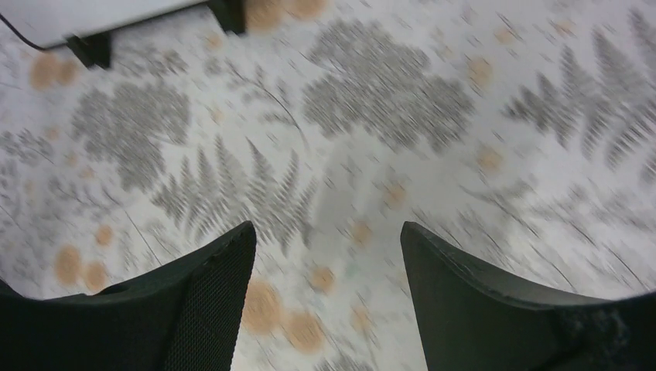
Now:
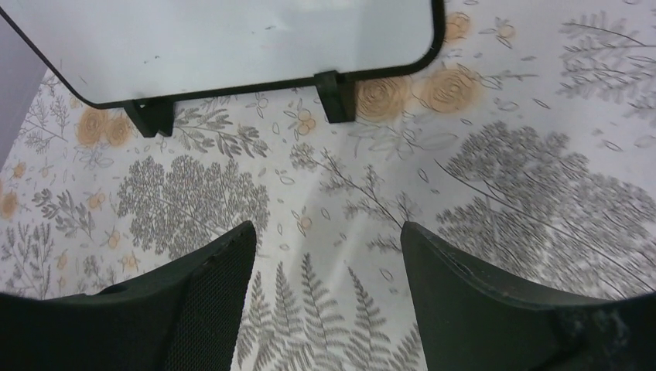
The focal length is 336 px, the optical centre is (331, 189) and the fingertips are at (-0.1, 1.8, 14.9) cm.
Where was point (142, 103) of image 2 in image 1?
[86, 42]
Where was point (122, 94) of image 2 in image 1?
[64, 34]
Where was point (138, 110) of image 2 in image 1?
[80, 45]
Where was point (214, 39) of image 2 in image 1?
out of view
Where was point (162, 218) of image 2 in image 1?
[110, 135]
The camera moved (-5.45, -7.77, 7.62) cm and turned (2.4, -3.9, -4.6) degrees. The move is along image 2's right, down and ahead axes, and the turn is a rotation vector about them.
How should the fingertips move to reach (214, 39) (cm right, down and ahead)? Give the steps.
Match in image 1: out of view, so can't triangulate
Depth by eye: about 19.1 cm
Right of the camera = (x - centre x) * depth / focal length = (214 - 331) * 19.1 / 336 = -6.7 cm
Down from the camera = (y - centre y) * depth / focal length = (39 - 189) * 19.1 / 336 = -8.5 cm
From the fingertips = (right, down, depth) - fingertips = (-6.7, -8.5, 19.1) - (-0.1, 1.8, 14.9) = (-6.6, -10.3, 4.2) cm
Between the fingers? no
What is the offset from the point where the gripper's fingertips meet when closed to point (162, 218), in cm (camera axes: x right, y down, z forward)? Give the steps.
Match in image 1: (110, 135)
Lens distortion: small
Corrected for the turn = (110, 135) rotated by (-2.4, 3.9, 4.6) degrees = (147, 135)
Disparity in y = 135 - 218 = -83 px
Pixels from centre = 135 - 189 = -54 px
Depth = (focal length * move down - pixels from centre * move ahead) / disparity = (336 * (-7.77) - (-54) * 7.62) / (-83) = (-2610.72 - (-411.48)) / (-83) = -2199.24 / (-83) = 26.5 cm
Right of the camera: about -13.5 cm
Down from the camera: about 2.3 cm
From the fingertips = (right, down, depth) - fingertips = (-13.5, 2.3, 26.5) - (-0.1, 1.8, 14.9) = (-13.4, 0.5, 11.6) cm
Between the fingers? no
